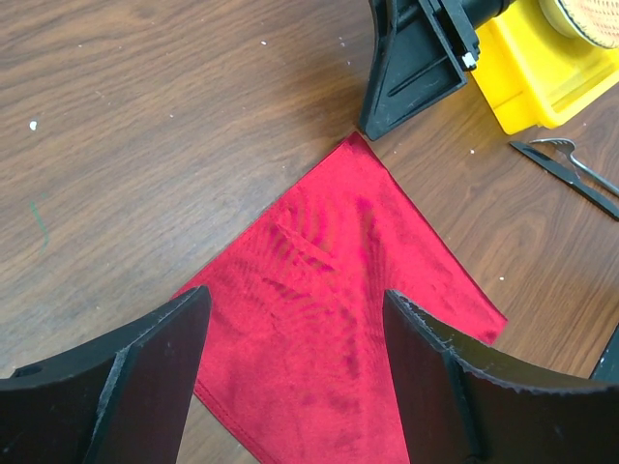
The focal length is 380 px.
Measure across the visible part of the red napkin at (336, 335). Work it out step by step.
Actual span ≈ 24.3 cm
Edge pixels: (231, 432), (440, 241)
Apparent span = √((440 − 231)² + (432 − 241)²) = 283 px
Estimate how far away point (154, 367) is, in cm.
9.7
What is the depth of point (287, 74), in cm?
33.5
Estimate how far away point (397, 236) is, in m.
0.35
